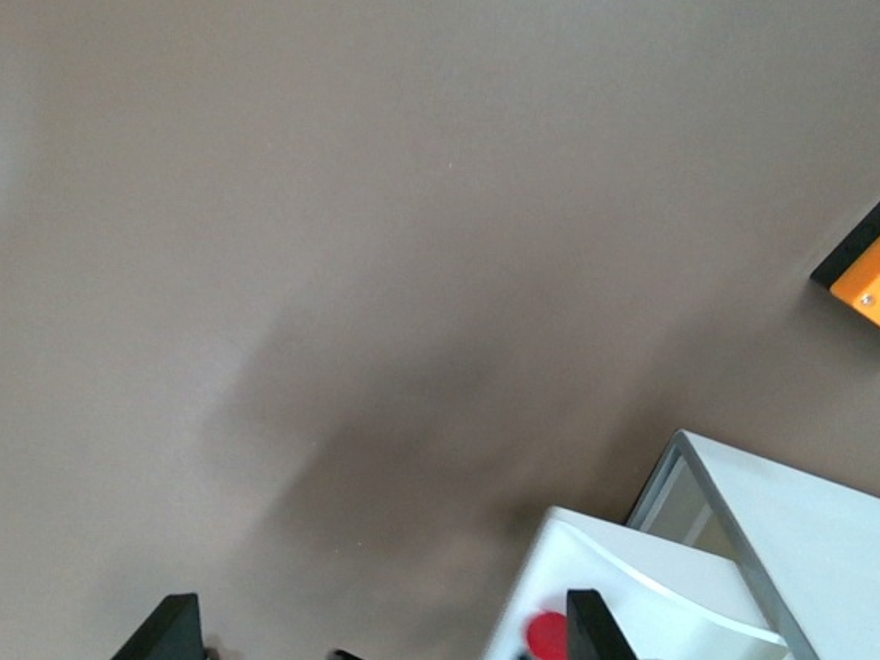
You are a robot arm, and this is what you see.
Moving straight along its axis, the tool tip reaches the level of the button at pixel (x=548, y=639) after nineteen centimetres.
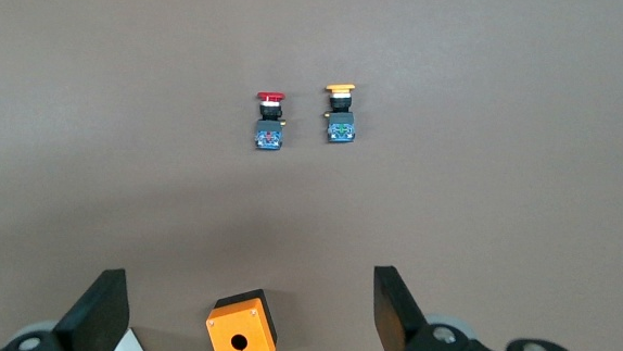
Moving straight along its axis, the tool tip reaches the level of the yellow-capped button at pixel (x=340, y=116) after forty centimetres.
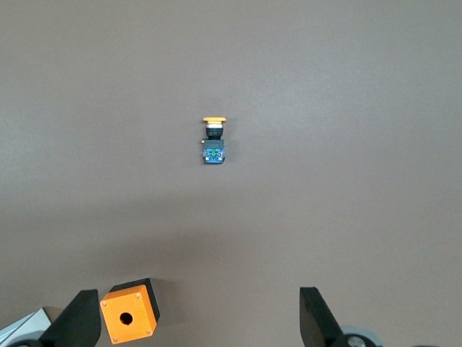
Moving straight along its axis, the tool tip reaches the level of the yellow-capped button at pixel (x=215, y=143) after forty-one centimetres.
